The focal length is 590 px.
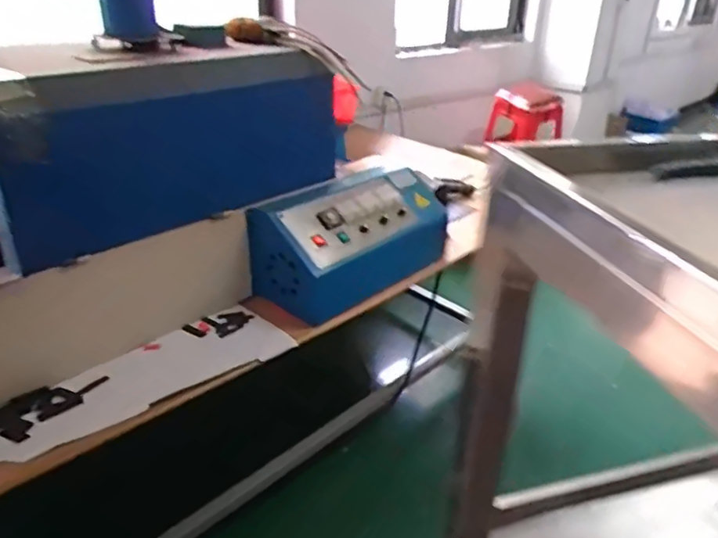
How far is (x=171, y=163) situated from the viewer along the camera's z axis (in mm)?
1206

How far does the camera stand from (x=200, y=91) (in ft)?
3.728

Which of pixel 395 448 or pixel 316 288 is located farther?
pixel 395 448

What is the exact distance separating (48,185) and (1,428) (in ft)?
1.315

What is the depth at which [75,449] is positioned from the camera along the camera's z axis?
3.212 feet

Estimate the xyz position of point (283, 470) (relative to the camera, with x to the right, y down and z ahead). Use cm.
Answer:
(-20.7, 55.8, 164.3)

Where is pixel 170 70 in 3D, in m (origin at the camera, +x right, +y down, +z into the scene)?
(-0.330, -0.348, 1.054)

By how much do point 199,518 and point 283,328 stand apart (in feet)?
1.797

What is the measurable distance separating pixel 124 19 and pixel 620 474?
47.83 inches

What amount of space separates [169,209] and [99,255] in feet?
0.721

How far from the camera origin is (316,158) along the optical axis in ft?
5.241

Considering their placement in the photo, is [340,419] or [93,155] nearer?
[93,155]

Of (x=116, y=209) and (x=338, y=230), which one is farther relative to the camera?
(x=338, y=230)

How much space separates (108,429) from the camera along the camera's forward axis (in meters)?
1.011

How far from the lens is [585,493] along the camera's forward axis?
64.7cm

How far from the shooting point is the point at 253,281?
1386 millimetres

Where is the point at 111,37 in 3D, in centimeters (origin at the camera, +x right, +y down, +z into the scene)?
(-47.4, -44.6, 116.2)

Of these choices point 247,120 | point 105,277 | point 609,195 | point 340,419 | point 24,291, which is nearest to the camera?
point 609,195

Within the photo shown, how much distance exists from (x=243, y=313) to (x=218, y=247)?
0.166 m

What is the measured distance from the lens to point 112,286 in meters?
1.159

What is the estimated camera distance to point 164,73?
41.21 inches

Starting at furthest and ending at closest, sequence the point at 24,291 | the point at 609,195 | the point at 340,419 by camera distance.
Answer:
1. the point at 340,419
2. the point at 24,291
3. the point at 609,195

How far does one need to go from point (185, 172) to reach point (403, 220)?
1.720 feet
